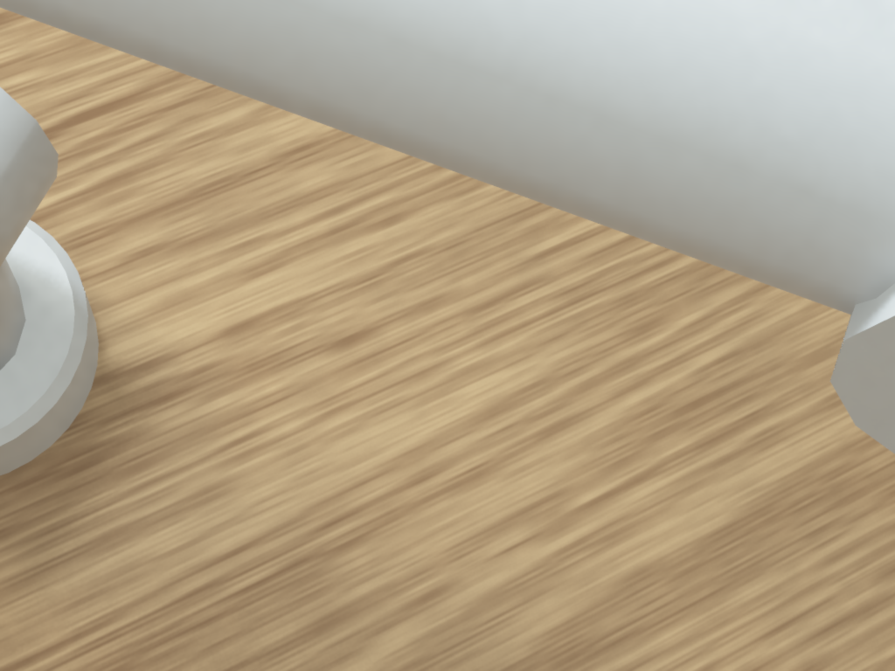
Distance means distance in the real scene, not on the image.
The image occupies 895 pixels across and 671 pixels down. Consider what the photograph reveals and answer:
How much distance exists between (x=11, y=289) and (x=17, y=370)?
3.1 centimetres

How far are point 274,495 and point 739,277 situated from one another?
208 mm

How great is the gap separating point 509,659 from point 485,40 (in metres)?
0.306

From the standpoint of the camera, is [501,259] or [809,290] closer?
[809,290]

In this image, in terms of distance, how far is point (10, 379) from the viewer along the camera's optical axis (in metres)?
0.448

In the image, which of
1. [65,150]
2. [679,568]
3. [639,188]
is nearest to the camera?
[639,188]

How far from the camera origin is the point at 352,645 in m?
0.461

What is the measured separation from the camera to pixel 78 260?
19.87 inches

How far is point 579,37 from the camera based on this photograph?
205 millimetres

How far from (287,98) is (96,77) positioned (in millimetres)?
342

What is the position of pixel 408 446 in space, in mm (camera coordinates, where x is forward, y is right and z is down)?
(491, -15, 42)

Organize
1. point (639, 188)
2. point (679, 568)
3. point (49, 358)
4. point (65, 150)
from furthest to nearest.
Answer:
point (65, 150)
point (679, 568)
point (49, 358)
point (639, 188)

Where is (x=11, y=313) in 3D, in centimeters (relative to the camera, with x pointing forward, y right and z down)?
(43.8, -14.6, -0.7)

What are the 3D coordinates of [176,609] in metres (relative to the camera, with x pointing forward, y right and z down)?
(0.459, -0.095, 0.096)

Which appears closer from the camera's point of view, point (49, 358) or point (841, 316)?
point (49, 358)

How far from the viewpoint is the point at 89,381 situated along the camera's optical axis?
47.7cm

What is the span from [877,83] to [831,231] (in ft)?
0.083

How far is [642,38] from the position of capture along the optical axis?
0.675 feet

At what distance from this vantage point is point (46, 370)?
17.73 inches

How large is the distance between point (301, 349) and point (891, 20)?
12.56 inches

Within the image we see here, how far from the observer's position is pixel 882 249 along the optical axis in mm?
220

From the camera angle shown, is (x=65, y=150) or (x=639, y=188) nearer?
(x=639, y=188)

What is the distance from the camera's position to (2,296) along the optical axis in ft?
1.393
